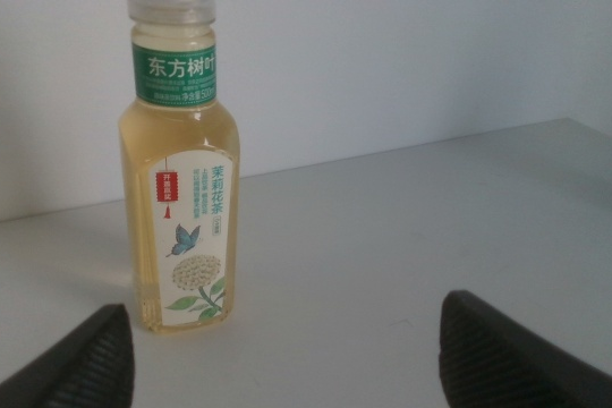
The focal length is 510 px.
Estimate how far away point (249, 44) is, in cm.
41.3
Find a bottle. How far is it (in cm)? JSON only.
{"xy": [178, 130], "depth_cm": 25.5}
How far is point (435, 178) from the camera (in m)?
0.528
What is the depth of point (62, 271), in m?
0.362
